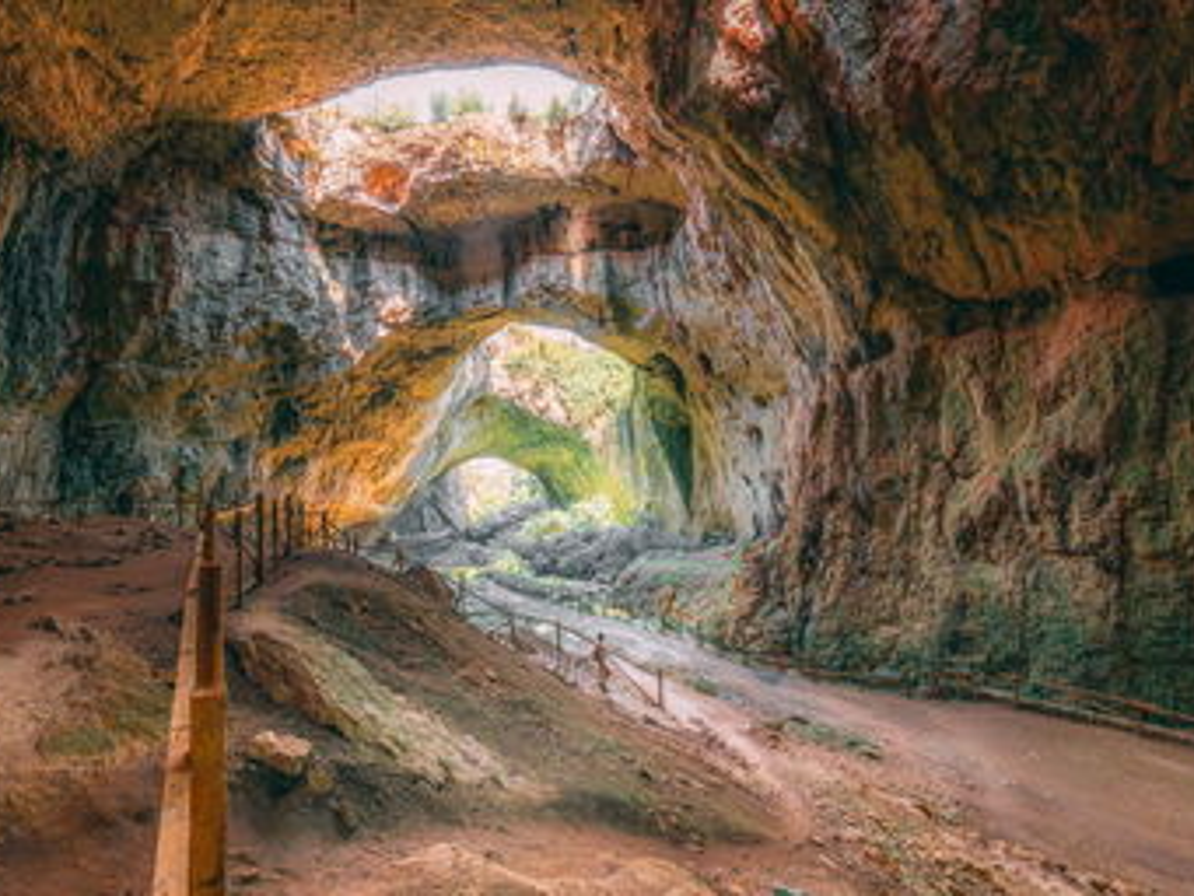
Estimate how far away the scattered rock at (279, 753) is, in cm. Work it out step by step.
Edges: (245, 742), (310, 765)
Physical size ~ 36.5 cm
Size in pixels = sqrt((310 - 245)**2 + (765 - 742)**2) = 69 px
Focal length ~ 720 px
Distance = focal length * physical size / size in pixels = 720 * 36.5 / 69 = 380.9 cm
